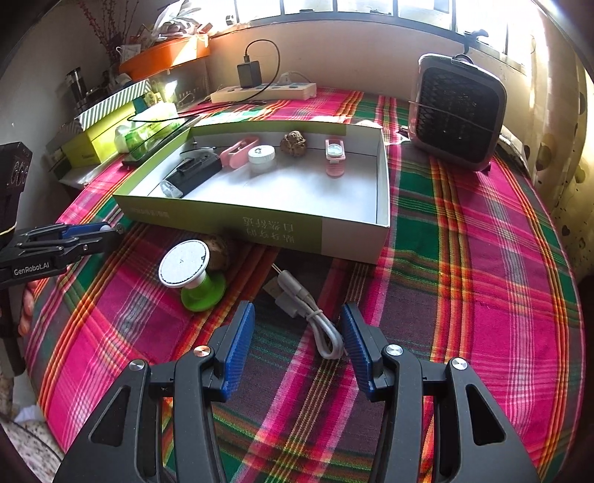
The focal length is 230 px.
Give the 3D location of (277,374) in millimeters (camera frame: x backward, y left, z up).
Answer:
(-108, 9, -66)

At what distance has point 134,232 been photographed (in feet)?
0.61

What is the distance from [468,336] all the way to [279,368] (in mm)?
118

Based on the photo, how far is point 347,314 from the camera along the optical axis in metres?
0.10

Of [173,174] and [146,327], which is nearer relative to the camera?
[146,327]

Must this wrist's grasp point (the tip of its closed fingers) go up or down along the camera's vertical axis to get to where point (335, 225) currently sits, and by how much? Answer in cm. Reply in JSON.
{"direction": "up", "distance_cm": 5.0}

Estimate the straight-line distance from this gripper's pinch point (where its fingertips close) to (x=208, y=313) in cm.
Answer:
5.6

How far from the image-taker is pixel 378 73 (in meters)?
0.39

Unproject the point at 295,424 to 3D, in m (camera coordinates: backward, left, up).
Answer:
(-0.090, 0.000, -0.088)

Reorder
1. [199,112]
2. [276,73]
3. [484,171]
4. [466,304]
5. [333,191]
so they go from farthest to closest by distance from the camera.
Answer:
[276,73], [199,112], [484,171], [333,191], [466,304]

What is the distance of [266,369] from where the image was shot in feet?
0.36

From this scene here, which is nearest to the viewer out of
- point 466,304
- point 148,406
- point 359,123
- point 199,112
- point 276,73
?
point 148,406

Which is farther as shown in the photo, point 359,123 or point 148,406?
point 359,123

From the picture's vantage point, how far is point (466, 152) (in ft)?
0.63

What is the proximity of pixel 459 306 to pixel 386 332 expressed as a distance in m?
0.06

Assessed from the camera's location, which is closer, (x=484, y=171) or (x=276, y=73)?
(x=484, y=171)

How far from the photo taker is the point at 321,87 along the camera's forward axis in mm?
463

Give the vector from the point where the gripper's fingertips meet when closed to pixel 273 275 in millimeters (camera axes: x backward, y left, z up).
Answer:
(-17, 15, 20)

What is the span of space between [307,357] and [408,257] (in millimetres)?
95

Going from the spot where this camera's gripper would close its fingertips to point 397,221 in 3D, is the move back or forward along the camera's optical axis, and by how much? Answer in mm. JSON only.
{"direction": "forward", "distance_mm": 38}

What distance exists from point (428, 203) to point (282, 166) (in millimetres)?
146

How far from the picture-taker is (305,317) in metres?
0.12

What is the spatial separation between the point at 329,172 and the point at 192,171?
134 mm

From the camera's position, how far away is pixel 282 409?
0.10 meters

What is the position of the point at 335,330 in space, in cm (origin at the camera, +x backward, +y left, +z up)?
(-11.3, -2.1, -4.3)

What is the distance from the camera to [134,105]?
37.8 cm

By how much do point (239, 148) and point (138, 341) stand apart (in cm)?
21.1
